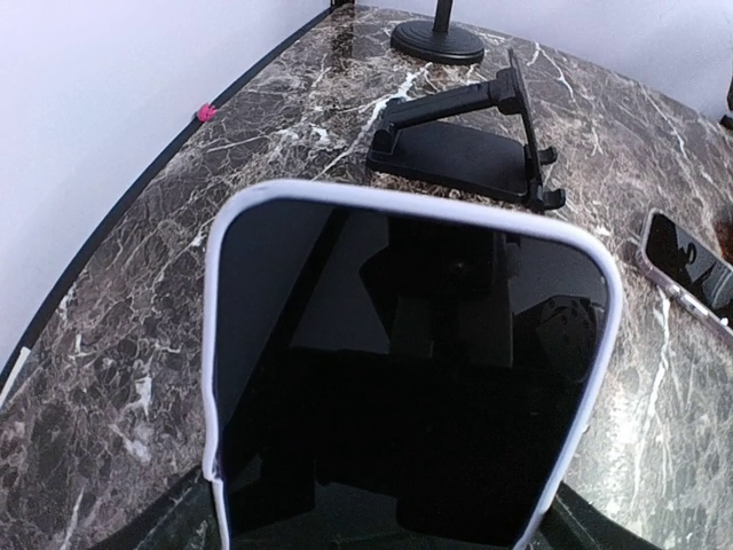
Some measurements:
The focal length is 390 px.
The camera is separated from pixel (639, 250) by 8.9 inches.
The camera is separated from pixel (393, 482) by 2.9 inches.
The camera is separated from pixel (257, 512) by 3.1 inches.
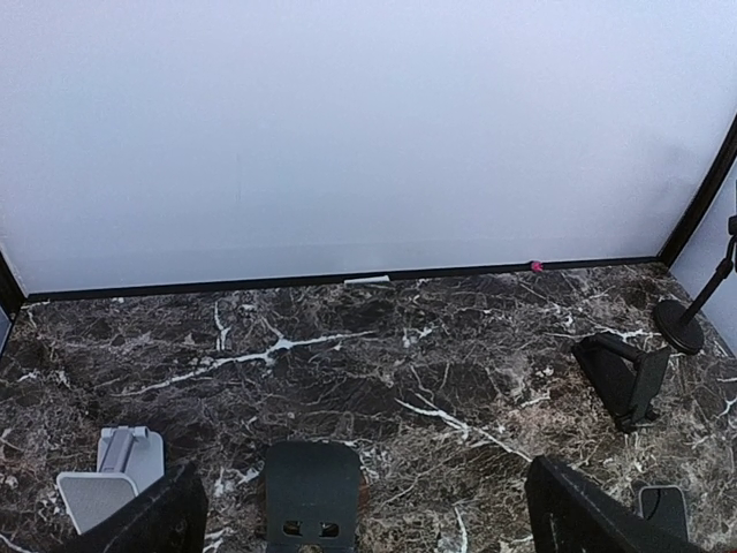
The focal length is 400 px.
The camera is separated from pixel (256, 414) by 13.8 inches.
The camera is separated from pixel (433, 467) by 13.1 inches.
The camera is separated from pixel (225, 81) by 12.8 inches.
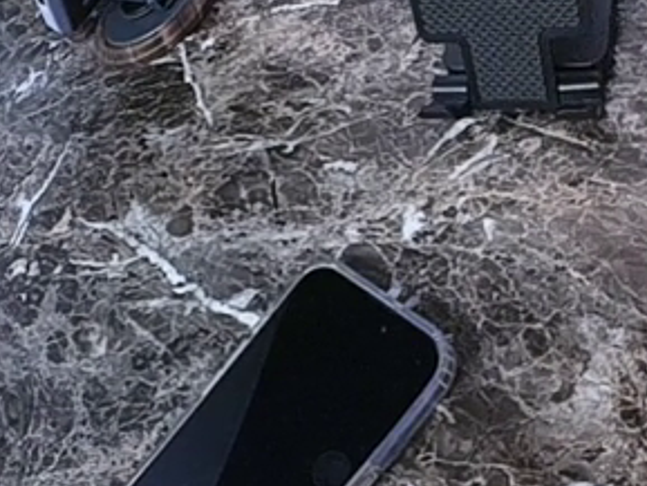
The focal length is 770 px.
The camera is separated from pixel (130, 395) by 12.3 inches.
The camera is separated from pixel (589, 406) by 8.8 inches.
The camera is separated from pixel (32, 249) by 15.5 inches.
